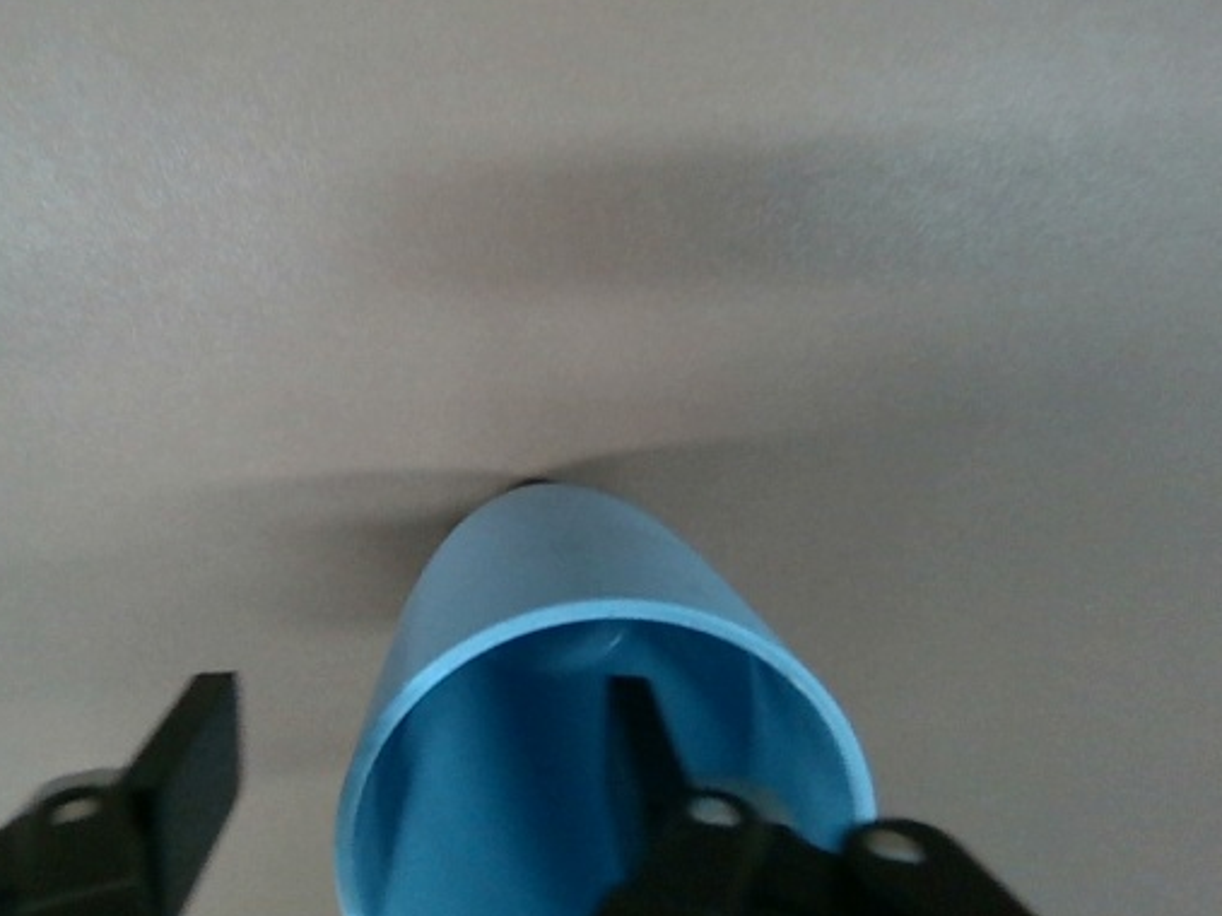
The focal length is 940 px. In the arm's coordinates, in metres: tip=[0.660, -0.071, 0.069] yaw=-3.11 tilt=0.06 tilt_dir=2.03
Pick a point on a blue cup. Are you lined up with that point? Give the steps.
Blue cup: pixel (531, 608)
Going straight down, the gripper lands at: (418, 754)
Error right in the image: about 0.016 m
Error up in the image: about 0.042 m
Image right, in the arm's axes = (cos(yaw), sin(yaw)) = (cos(-3.11), sin(-3.11)) = (-1.000, -0.032)
Image up, in the arm's axes = (-sin(yaw), cos(yaw)) = (0.032, -1.000)
Move = error right * image right + error up * image up = 0.016 * (-1.000, -0.032) + 0.042 * (0.032, -1.000) = (-0.015, -0.043) m
Goal = tip + move = (0.660, -0.071) + (-0.015, -0.043) = (0.645, -0.114) m
Length of the move = sqrt((-0.015)^2 + (-0.043)^2) = 0.046 m
Lined up (within 0.02 m)? 0.046 >= 0.02, so no
